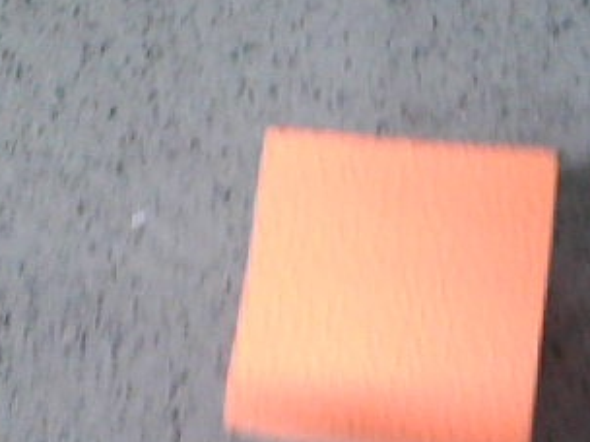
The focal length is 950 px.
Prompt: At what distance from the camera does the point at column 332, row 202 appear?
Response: 0.197 m

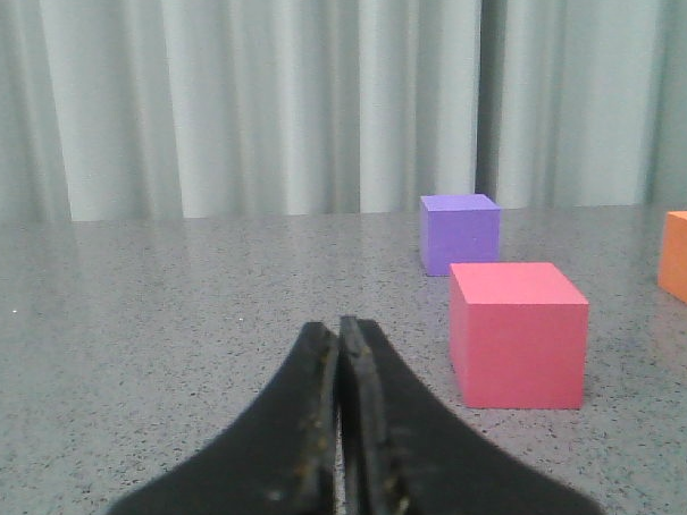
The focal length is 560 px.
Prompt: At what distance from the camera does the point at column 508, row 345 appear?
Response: 0.290 m

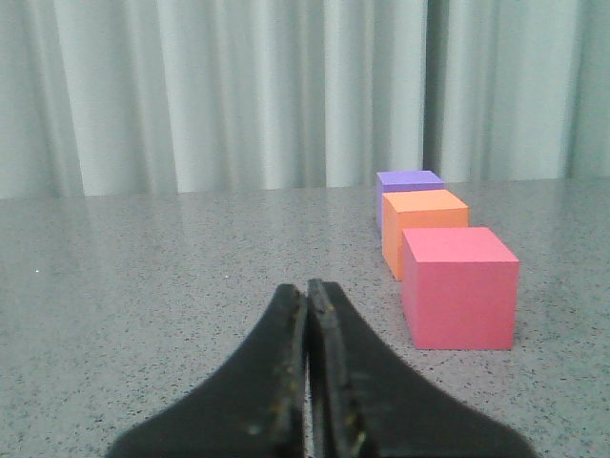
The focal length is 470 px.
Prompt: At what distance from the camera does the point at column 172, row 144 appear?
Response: 0.723 m

